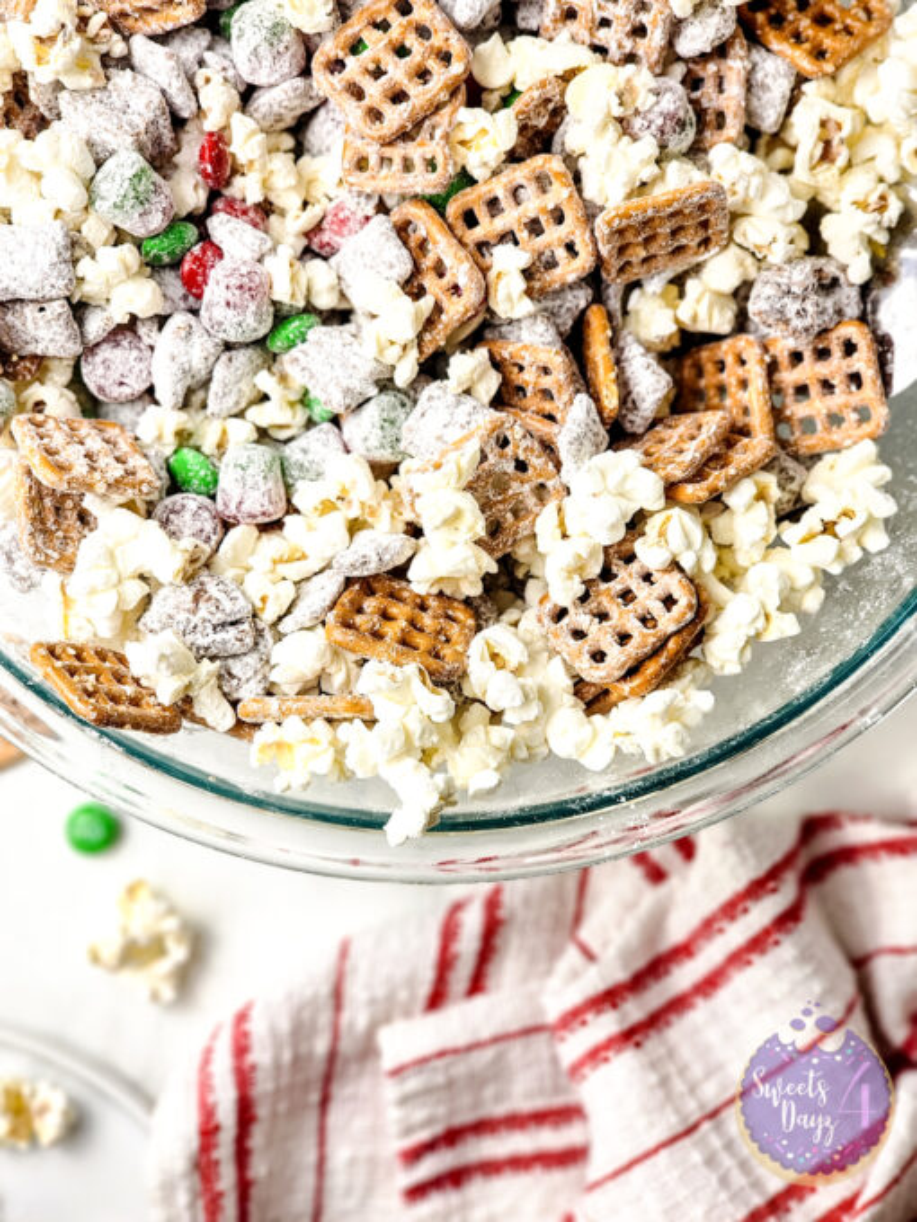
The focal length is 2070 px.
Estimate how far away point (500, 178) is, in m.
0.37
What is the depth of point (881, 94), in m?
0.37
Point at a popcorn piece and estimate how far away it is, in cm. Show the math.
Location: (148, 944)
Endpoints: (132, 883), (164, 1003)
Size in the image = √((164 - 132)² + (1003 - 883)²) = 124 px
Actual size ≈ 2.7 cm
Distance from the camera = focal length · actual size / size in the image = 2070 · 2.7 / 124 = 45.1 cm
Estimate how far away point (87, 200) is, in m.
0.37
